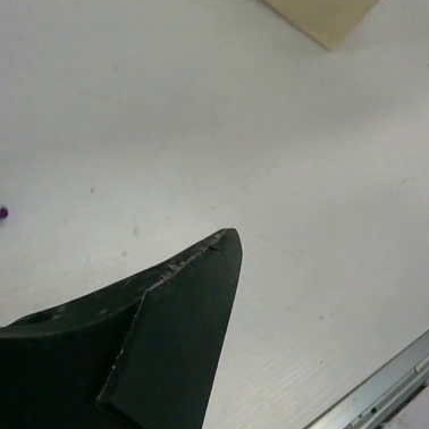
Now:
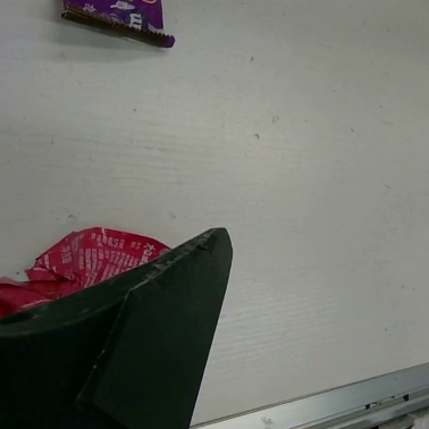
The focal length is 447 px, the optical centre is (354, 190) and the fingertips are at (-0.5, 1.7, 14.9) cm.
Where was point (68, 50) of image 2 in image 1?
out of view
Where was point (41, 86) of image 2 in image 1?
out of view
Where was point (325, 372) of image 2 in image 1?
[282, 426]
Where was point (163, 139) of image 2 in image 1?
[31, 296]
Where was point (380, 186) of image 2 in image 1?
[263, 243]
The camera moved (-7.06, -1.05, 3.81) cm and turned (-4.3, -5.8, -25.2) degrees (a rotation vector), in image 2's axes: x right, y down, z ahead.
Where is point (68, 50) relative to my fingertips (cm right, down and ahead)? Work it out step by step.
In image 1: out of view, so can't triangulate
Estimated depth ≈ 25.5 cm
Right of the camera ≈ -16.5 cm
Down from the camera ≈ -8.1 cm
From the fingertips = (right, down, depth) - fingertips = (-16.5, -8.1, 25.5) - (-0.5, 1.7, 14.9) = (-16.0, -9.8, 10.6) cm
Between the fingers? no
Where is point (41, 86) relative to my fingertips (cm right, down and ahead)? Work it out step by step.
In image 1: out of view, so can't triangulate
Estimated depth ≈ 24.7 cm
Right of the camera ≈ -17.6 cm
Down from the camera ≈ -5.8 cm
From the fingertips = (right, down, depth) - fingertips = (-17.6, -5.8, 24.7) - (-0.5, 1.7, 14.9) = (-17.1, -7.5, 9.8) cm
Between the fingers? no
